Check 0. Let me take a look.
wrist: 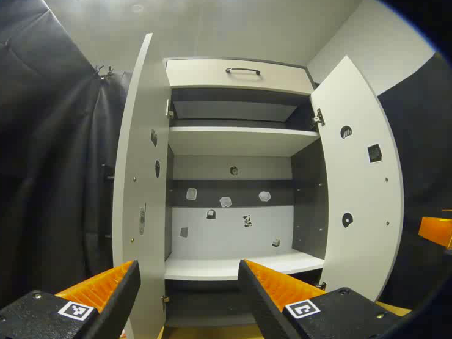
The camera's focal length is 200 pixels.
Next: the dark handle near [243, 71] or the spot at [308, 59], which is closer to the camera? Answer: the dark handle near [243, 71]
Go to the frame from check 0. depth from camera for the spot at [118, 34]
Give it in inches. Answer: about 45.3 inches
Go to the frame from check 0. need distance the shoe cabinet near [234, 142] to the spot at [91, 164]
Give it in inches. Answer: about 24.3 inches
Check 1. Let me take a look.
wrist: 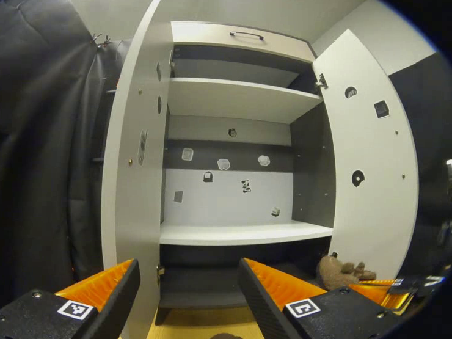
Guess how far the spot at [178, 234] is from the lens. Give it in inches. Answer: about 16.8 inches
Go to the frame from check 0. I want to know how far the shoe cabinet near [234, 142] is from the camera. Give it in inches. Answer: about 25.1 inches
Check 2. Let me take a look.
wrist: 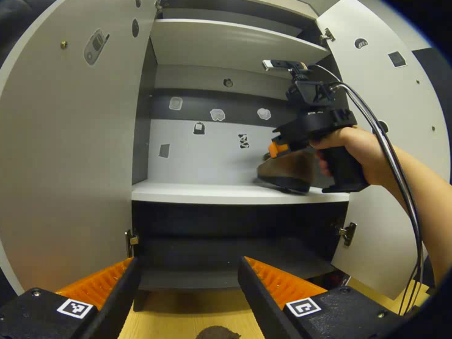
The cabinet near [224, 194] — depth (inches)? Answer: about 13.1 inches
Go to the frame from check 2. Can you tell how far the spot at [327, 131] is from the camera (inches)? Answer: about 10.0 inches
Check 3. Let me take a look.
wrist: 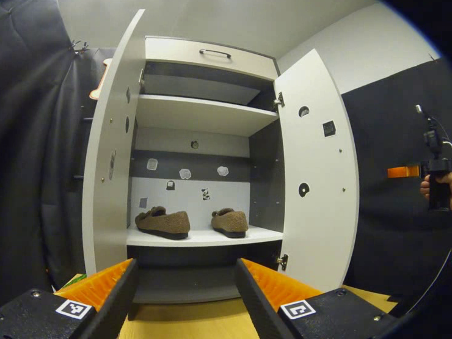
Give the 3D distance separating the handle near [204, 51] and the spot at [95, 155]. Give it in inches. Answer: about 24.0 inches
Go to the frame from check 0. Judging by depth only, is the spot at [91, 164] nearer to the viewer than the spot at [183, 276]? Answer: no
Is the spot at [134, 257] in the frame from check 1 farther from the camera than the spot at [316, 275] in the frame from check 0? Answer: no
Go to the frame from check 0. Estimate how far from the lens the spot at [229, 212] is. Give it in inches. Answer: about 28.3 inches
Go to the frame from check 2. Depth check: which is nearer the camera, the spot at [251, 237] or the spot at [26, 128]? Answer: the spot at [26, 128]
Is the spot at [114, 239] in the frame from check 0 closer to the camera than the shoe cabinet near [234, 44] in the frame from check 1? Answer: yes
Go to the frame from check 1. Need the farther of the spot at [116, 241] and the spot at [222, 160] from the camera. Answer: the spot at [222, 160]
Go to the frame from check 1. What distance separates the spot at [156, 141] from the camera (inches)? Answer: about 12.5 inches
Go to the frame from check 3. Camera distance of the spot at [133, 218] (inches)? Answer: about 25.6 inches
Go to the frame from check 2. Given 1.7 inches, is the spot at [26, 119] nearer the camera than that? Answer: no
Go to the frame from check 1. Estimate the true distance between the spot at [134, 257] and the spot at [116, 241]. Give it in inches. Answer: about 2.7 inches
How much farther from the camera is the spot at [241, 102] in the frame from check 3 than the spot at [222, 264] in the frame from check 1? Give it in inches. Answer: 9.1 inches
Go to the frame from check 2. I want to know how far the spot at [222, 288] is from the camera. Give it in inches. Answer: about 11.6 inches
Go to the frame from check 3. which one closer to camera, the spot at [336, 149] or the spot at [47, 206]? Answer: the spot at [336, 149]
